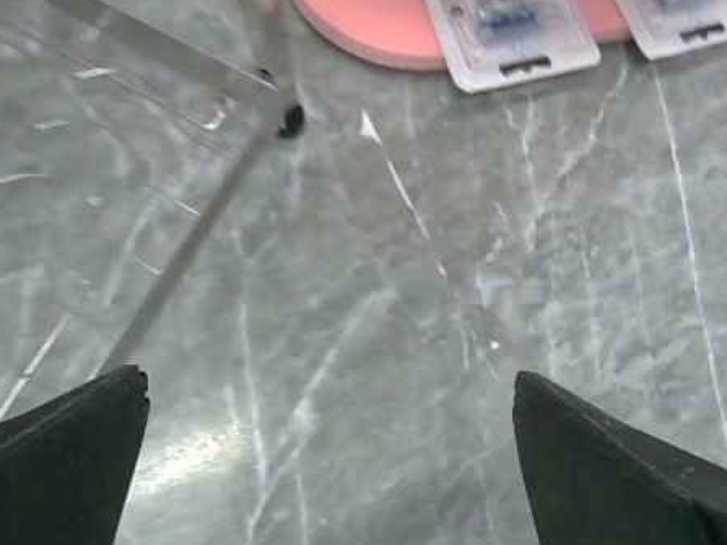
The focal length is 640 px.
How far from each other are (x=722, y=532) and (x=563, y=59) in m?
0.403

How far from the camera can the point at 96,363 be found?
1.157 ft

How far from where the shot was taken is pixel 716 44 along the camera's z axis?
1.573ft

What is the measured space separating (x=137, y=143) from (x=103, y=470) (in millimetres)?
316

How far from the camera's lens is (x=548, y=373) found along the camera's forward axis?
0.382m

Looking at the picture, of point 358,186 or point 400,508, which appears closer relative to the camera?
point 400,508

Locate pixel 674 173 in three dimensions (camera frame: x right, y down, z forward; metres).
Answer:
(0.211, -0.067, 0.439)

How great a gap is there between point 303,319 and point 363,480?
0.323 feet

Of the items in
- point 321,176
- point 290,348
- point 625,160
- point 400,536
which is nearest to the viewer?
point 400,536

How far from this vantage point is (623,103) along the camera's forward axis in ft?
1.484

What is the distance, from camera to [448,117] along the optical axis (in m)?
0.431

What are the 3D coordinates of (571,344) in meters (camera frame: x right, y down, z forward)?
(0.127, 0.044, 0.390)

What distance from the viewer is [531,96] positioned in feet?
1.459

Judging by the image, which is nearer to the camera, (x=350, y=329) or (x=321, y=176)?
(x=350, y=329)

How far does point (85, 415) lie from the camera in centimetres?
11.3

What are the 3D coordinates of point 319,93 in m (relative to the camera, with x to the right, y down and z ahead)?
(-0.029, -0.117, 0.426)

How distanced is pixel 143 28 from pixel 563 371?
0.307 meters

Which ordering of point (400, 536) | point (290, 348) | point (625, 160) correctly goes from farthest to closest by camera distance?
point (625, 160) > point (290, 348) > point (400, 536)

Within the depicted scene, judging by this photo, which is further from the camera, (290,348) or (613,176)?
(613,176)

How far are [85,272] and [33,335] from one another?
0.046 metres

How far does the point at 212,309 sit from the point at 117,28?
0.539 ft

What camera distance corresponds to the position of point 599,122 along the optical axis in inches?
17.49

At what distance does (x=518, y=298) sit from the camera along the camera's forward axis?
1.297ft
